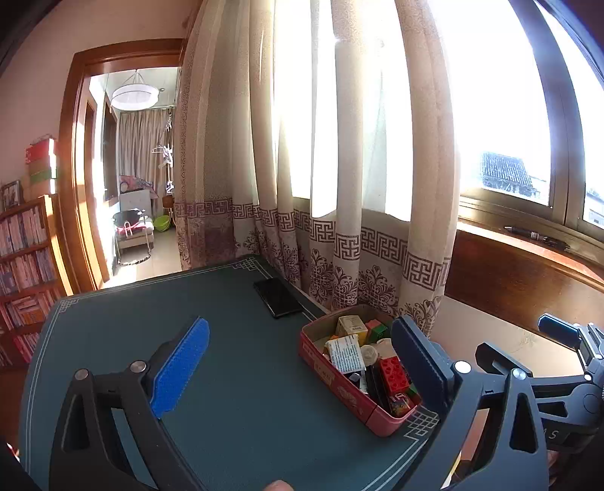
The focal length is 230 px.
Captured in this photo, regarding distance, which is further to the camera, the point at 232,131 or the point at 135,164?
the point at 135,164

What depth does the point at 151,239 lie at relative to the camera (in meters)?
3.11

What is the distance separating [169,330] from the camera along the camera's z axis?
44.3cm

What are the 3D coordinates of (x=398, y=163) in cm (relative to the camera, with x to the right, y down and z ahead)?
(17.3, -15.4, 35.6)

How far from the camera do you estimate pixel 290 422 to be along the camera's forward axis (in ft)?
0.92

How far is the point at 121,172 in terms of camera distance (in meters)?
3.53

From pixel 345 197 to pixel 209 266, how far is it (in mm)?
532

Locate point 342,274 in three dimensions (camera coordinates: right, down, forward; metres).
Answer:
(0.086, 0.042, 0.451)

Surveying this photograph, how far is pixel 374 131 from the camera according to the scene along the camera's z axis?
1.227 feet

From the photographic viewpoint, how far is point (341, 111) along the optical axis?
1.092 feet

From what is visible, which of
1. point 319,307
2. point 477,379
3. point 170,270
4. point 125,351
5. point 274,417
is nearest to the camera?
point 477,379

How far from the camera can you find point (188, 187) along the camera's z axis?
2.150ft

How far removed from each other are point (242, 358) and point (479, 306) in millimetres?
429

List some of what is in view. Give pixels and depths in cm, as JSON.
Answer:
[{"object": "red tin box", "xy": [340, 382], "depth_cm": 30.8}, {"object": "white printed packet", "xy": [345, 353], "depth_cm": 34.8}, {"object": "yellow carton", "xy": [351, 325], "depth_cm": 43.2}, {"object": "dark green desk mat", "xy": [151, 340], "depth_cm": 40.4}, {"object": "black phone", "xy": [278, 297], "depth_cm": 58.5}, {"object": "curtain", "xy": [340, 227], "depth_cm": 41.2}]

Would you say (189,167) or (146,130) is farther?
(146,130)

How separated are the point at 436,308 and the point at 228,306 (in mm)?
461

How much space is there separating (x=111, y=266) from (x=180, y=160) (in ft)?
8.49

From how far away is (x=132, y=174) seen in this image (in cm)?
369.3
